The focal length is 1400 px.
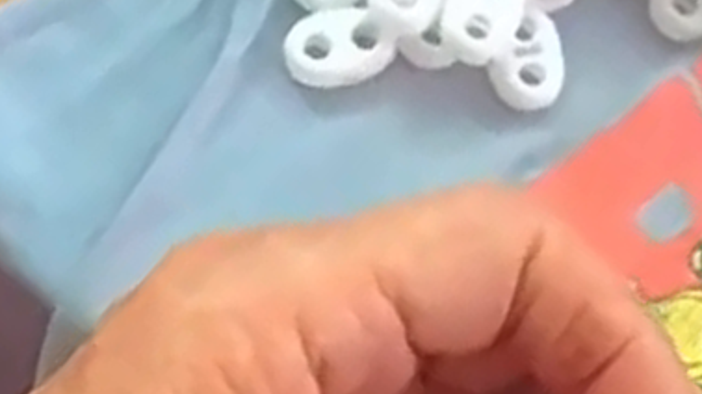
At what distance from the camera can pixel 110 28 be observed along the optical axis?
0.916 feet

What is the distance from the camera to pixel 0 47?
275mm

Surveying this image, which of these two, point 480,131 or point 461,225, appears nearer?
point 461,225

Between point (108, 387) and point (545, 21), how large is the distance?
0.15 meters

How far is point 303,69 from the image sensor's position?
281mm

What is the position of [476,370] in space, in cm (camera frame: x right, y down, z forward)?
(1.9, 2.6, 21.3)

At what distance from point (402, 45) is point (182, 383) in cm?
12.9

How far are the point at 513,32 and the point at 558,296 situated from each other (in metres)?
0.11

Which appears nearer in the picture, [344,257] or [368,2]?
[344,257]

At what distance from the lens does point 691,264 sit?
283 mm

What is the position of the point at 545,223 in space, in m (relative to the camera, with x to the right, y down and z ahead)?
(0.026, 0.004, 0.189)

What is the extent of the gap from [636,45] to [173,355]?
15.5 centimetres

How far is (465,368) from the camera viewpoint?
213 millimetres

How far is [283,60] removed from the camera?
0.28 meters

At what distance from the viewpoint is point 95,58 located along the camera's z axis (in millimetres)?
278

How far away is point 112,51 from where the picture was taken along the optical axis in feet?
0.91

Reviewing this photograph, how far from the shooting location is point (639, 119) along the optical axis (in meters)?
0.29

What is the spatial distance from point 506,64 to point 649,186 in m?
0.04

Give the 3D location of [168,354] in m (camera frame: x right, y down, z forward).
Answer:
(-0.023, 0.019, 0.173)

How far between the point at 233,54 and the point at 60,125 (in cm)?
3.7

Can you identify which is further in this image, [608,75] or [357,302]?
[608,75]
